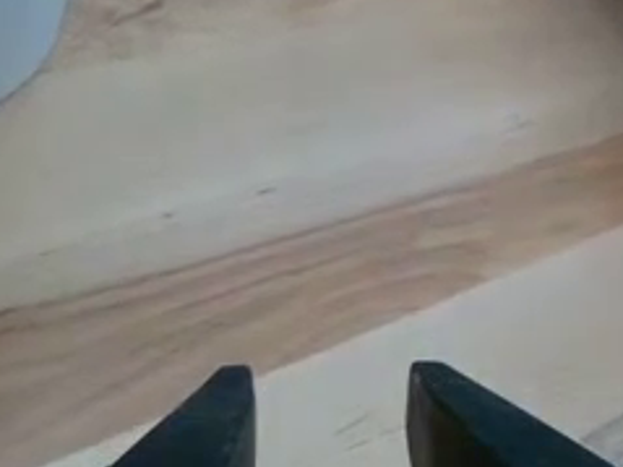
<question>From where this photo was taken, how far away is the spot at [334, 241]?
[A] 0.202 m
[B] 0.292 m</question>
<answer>A</answer>
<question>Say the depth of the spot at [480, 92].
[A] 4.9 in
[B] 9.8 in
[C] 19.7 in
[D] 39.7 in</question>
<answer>B</answer>
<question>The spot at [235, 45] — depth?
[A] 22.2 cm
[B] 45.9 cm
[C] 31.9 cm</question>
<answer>A</answer>
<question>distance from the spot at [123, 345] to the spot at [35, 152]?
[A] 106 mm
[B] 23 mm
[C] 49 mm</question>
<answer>C</answer>
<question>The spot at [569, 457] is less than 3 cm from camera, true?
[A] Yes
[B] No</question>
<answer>B</answer>
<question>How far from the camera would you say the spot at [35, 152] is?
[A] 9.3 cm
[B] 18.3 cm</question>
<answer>B</answer>
